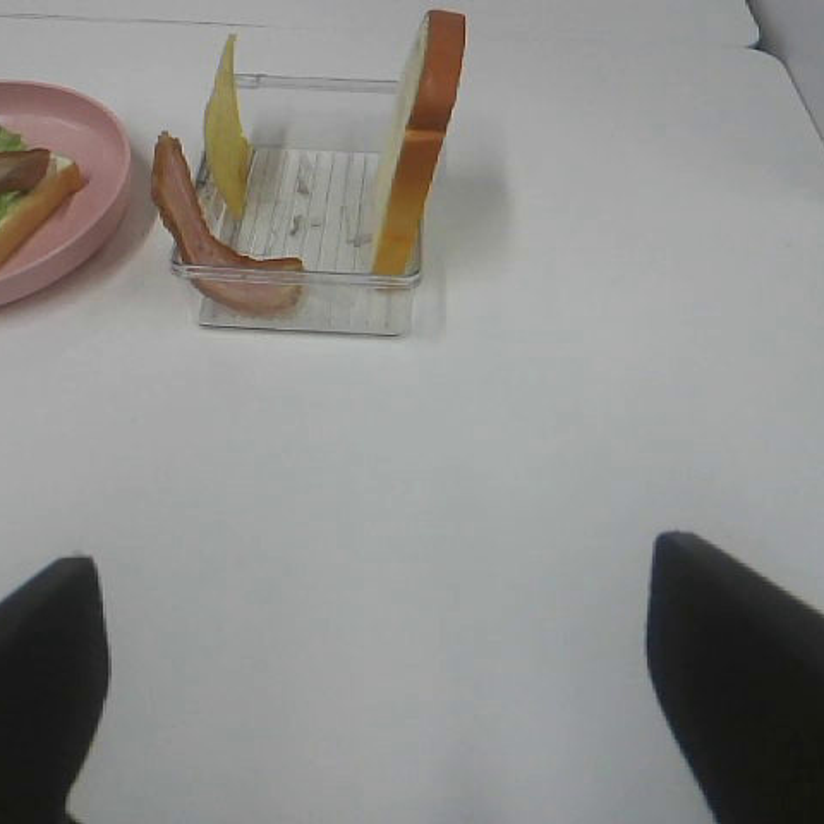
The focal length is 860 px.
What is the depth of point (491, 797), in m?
0.328
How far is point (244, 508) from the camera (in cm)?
40.8
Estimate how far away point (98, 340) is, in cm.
47.7
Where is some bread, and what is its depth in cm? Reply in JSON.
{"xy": [430, 76], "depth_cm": 42.1}
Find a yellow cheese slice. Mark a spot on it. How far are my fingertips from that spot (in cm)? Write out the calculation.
Where the fingertips would meet: at (365, 604), depth: about 12.0 cm
Yellow cheese slice: at (229, 150), depth: about 53.3 cm
Forward = object depth - fingertip depth = 53.3 - 12.0 = 41.3 cm
Right of the fingertips: about -8.4 cm
Down from the fingertips: about -17.4 cm
Distance = sqrt(forward^2 + right^2 + down^2) = sqrt(41.3^2 + (-8.4)^2 + (-17.4)^2) = 45.6 cm
